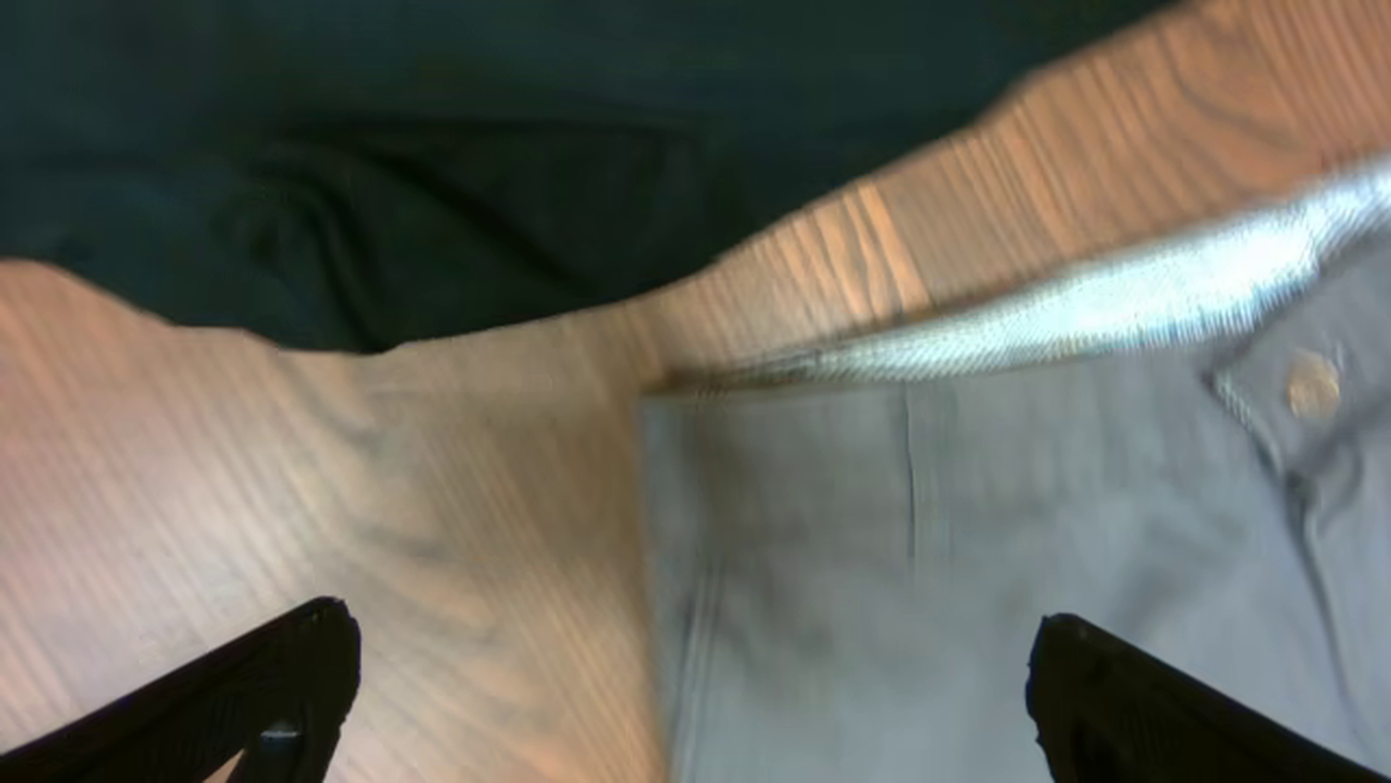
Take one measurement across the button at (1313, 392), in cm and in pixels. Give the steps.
Actual size ≈ 2.1 cm
Edges: (1313, 353), (1313, 418)
Size in the image = 418 - 353 = 65 px
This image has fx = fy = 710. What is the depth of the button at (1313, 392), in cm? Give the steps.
Depth = focal length × actual size / size in the image = 710 × 2.1 / 65 = 22.9 cm
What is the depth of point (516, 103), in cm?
17.2
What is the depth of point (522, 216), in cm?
18.0
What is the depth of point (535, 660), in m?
0.212
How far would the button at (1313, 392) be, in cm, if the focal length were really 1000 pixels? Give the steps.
Depth = focal length × actual size / size in the image = 1000 × 2.1 / 65 = 32.3 cm
